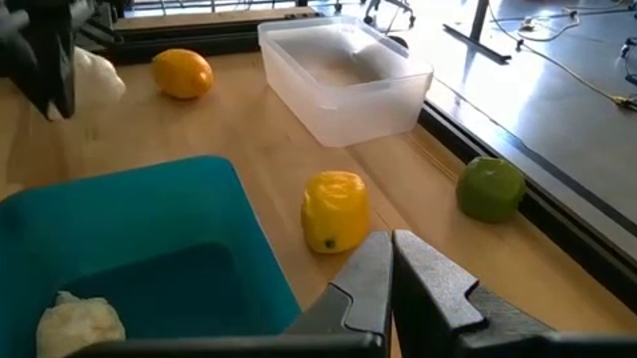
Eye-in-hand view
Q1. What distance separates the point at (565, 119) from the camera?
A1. 228.5 cm

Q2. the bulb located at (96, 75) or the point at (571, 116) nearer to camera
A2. the bulb located at (96, 75)

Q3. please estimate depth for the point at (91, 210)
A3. 26.2 cm

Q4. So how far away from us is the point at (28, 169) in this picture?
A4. 37.5 cm

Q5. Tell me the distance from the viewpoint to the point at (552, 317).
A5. 26.3 cm

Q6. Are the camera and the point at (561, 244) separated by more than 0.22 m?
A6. yes

